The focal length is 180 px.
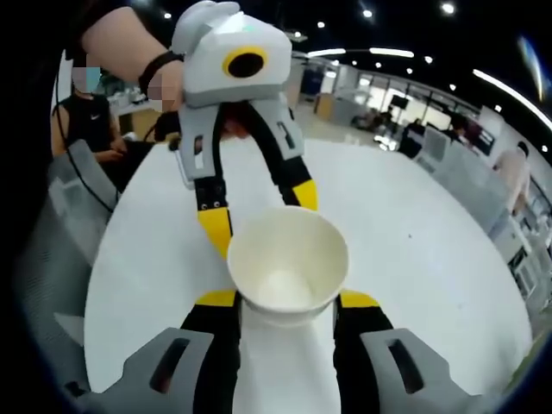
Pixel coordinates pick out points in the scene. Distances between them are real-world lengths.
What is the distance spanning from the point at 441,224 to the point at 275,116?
539 millimetres

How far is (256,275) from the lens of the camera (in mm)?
129

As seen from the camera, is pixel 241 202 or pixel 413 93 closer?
pixel 241 202

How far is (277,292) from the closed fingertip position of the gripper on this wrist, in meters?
0.02

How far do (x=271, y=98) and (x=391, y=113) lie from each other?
5.18m

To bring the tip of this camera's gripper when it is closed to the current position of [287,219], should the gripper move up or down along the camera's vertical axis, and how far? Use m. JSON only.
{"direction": "up", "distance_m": 0.048}

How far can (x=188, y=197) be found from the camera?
0.30 meters

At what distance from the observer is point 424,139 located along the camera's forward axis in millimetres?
1554

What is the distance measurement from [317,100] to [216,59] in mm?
5217

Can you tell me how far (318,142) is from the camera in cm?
65.8

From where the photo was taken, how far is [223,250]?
0.389 ft

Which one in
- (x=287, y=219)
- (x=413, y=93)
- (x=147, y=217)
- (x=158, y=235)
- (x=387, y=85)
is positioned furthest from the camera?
(x=387, y=85)

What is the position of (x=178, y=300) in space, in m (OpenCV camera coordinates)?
(-0.124, 0.105, 0.166)

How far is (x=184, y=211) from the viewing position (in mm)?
275

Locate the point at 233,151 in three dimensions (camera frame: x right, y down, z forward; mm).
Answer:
(-146, -164, 480)

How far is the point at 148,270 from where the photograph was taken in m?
0.18

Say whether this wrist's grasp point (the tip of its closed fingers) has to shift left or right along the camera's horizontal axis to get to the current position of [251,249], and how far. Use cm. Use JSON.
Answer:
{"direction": "left", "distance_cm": 3.5}

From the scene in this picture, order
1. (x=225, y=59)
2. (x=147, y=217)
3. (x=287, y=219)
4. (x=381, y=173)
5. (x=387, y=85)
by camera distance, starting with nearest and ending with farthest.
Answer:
(x=225, y=59)
(x=287, y=219)
(x=147, y=217)
(x=381, y=173)
(x=387, y=85)

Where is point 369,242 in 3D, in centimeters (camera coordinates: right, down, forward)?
(14.6, 5.7, 29.2)

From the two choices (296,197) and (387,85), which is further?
(387,85)

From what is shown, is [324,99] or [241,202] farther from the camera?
[324,99]

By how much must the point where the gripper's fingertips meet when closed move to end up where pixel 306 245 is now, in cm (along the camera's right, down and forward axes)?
(0.5, -2.8, 0.9)

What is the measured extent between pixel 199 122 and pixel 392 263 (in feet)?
1.07

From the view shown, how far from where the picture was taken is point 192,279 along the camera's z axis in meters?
0.19

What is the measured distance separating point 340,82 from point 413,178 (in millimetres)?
5056

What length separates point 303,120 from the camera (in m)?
4.08

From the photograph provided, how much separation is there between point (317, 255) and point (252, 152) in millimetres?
425
